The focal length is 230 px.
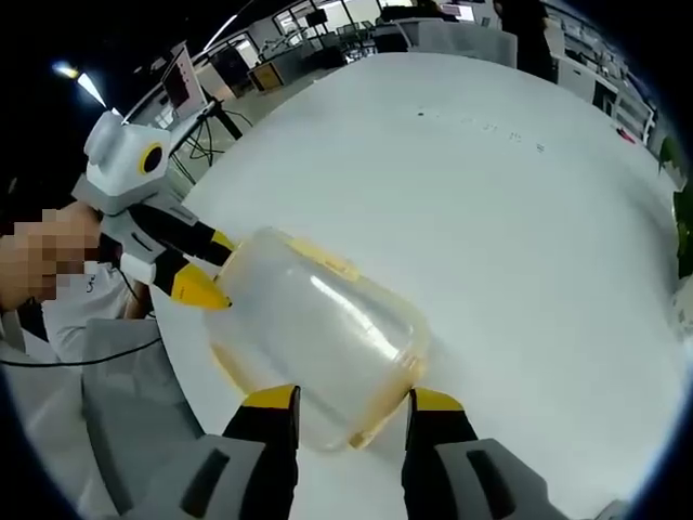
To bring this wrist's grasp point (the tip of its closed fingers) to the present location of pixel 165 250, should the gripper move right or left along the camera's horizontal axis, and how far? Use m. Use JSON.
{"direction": "left", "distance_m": 0.150}

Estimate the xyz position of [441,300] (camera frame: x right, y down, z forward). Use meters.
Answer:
(0.084, 0.021, 0.193)

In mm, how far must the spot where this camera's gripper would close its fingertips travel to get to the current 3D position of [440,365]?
82

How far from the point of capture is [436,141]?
0.276 metres

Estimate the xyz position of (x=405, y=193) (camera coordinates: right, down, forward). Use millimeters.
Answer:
(69, -100, 253)

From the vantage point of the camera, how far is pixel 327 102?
44.9 centimetres

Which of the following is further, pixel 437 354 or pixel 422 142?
pixel 422 142

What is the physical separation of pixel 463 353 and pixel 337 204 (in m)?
0.222

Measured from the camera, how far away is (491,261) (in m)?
0.190

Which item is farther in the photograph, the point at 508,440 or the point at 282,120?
the point at 282,120

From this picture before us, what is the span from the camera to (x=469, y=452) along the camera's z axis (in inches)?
1.79

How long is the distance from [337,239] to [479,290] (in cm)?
15.9

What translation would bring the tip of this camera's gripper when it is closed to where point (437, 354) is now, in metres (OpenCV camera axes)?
(0.065, 0.010, 0.048)

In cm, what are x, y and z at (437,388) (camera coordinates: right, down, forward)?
(7.5, 9.3, 16.4)

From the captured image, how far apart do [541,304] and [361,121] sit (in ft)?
1.328

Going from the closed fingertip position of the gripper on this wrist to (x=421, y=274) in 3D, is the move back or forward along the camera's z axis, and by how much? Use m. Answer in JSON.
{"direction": "forward", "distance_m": 0.081}

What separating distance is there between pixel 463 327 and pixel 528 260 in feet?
0.330

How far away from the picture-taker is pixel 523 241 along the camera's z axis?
184 millimetres

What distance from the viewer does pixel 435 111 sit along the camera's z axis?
312 millimetres

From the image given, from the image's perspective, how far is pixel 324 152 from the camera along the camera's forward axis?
0.341 metres

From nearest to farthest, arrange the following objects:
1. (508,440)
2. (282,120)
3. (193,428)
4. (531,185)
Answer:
(508,440), (531,185), (193,428), (282,120)

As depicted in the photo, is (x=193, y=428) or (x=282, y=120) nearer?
(x=193, y=428)

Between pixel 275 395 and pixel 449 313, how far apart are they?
156 millimetres

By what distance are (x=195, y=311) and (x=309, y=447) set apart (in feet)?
0.842

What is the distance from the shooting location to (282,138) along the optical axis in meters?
0.423

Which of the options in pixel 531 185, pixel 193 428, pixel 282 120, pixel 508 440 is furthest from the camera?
pixel 282 120

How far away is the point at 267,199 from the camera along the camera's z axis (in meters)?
0.333
